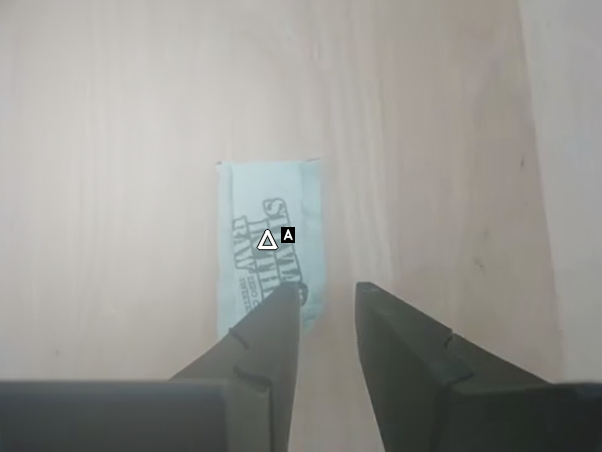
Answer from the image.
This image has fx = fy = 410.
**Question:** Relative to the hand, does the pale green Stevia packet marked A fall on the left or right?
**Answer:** The answer is left.

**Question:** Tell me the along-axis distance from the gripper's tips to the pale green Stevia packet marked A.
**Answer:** Roughly 1.8 cm.

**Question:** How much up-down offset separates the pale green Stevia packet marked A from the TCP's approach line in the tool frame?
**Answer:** About 1.0 cm up.

